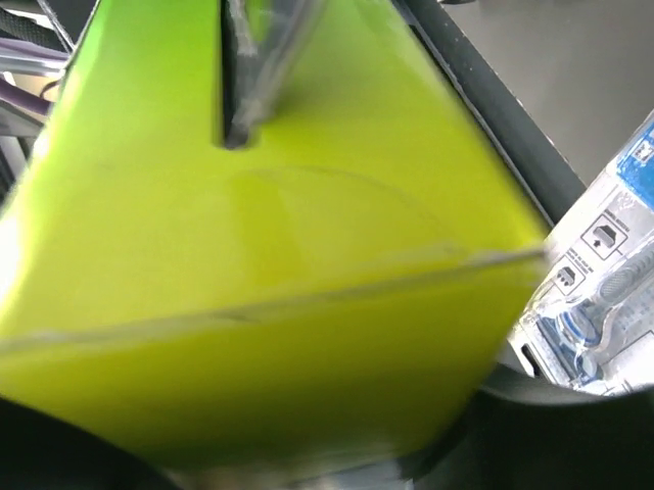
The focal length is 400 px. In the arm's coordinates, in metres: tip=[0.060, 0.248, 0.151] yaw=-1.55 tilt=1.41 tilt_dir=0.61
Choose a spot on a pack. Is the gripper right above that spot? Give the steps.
Pack: pixel (255, 286)
Spot straight below the gripper: (590, 299)
Error right in the picture ≈ 0.098 m (measured parallel to the ground, though from here the point appears left of the landing spot)
Error up in the picture ≈ 0.006 m
Picture right, in the arm's axes = (cos(yaw), sin(yaw)) = (cos(-1.55), sin(-1.55)) = (0.021, -1.000)
Picture up, in the arm's axes = (-sin(yaw), cos(yaw)) = (1.000, 0.021)
Move = error right · picture right + error up · picture up = 0.098 · (0.021, -1.000) + 0.006 · (1.000, 0.021) = (0.008, -0.098) m
Goal = tip + move = (0.060, 0.248) + (0.008, -0.098) = (0.068, 0.150) m
Distance to move = √(0.008² + (-0.098)²) = 0.098 m
Lined up (within 0.02 m)? 0.098 ≥ 0.02, so no
